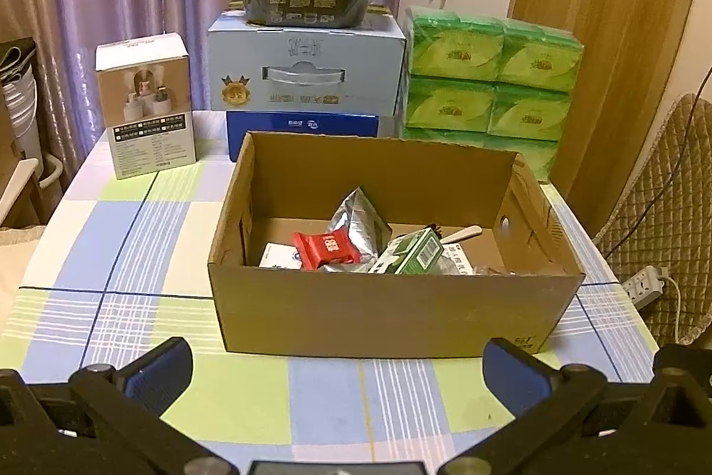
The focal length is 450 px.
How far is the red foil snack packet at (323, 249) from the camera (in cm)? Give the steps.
Actual span ~ 5.8 cm
Edge pixels: (299, 252), (353, 246)
Span in the image = sqrt((353 - 299)**2 + (252 - 246)**2) = 54 px
Distance from the camera = focal length * actual span / span in the image = 450 * 5.8 / 54 = 48.3 cm
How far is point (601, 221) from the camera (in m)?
1.114
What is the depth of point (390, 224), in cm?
59.1
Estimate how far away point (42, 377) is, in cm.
36.9
